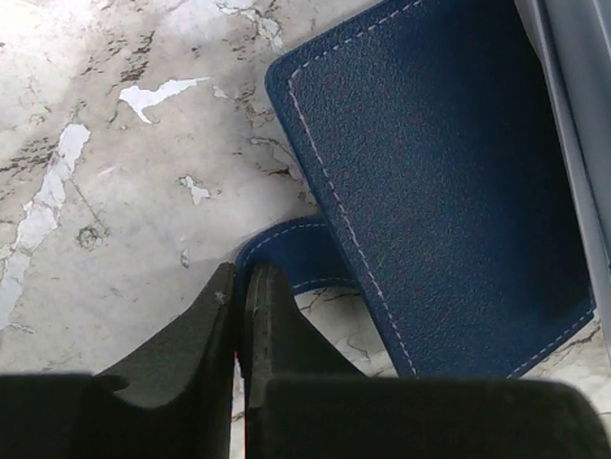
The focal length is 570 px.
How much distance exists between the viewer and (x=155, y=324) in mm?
155

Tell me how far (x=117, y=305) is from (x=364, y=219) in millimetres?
70

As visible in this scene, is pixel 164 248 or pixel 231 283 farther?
pixel 164 248

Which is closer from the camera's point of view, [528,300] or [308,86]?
[308,86]

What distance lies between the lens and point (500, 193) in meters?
0.143

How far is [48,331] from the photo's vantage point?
0.492ft

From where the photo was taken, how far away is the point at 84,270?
0.477 feet

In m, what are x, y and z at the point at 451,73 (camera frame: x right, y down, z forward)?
(0.034, -0.036, 0.132)

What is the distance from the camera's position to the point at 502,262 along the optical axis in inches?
5.81

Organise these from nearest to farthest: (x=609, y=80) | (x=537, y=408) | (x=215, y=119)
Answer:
(x=537, y=408) → (x=609, y=80) → (x=215, y=119)

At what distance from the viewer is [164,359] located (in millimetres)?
83

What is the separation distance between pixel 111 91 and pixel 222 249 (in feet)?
0.161

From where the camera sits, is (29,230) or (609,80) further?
(29,230)

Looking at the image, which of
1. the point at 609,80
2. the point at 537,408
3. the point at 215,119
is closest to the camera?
the point at 537,408

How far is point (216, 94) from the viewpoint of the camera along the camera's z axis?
0.441ft

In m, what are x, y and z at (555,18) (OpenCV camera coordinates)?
(0.053, -0.045, 0.121)

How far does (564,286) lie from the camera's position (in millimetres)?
155

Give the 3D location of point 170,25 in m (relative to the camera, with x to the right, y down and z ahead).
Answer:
(-0.031, -0.047, 0.126)

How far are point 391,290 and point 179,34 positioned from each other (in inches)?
3.11

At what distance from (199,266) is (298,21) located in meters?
0.068

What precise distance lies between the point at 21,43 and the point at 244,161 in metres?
0.058

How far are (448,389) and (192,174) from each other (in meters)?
0.115

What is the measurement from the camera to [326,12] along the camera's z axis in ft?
0.432
